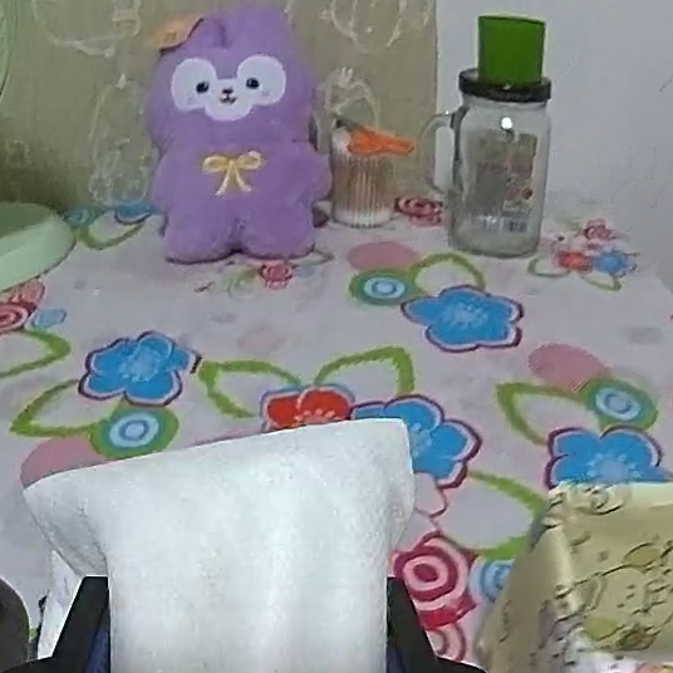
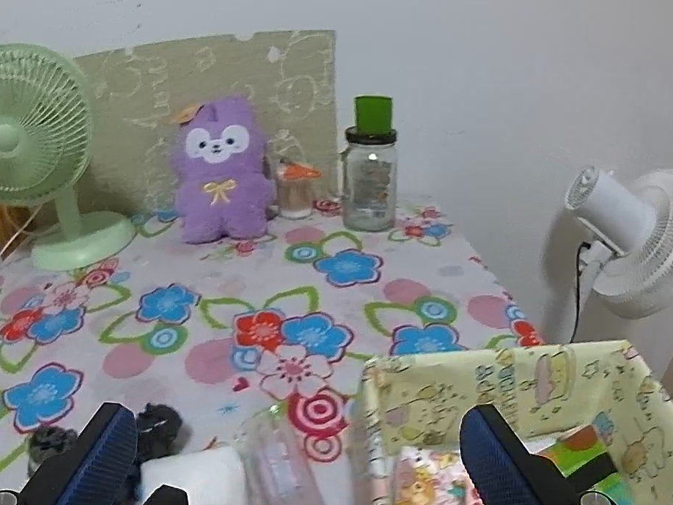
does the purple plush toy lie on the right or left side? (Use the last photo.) left
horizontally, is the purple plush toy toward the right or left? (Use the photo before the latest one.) left
